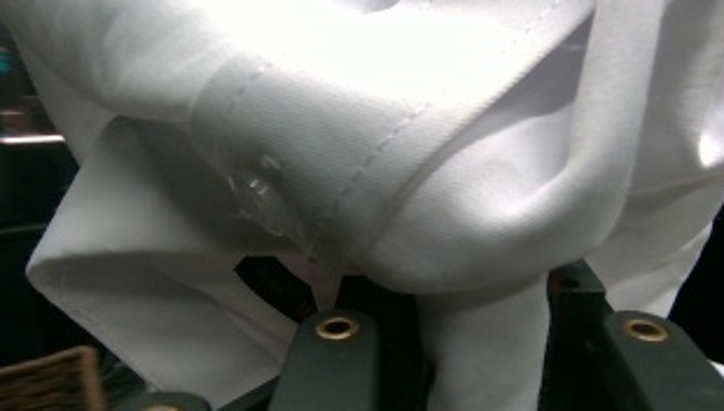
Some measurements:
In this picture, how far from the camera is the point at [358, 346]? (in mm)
69
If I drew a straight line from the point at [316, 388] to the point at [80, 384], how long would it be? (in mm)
407
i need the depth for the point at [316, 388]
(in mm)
61
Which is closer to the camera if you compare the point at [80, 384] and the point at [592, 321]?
point at [592, 321]
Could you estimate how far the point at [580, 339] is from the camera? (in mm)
78
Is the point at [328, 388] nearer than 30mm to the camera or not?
no
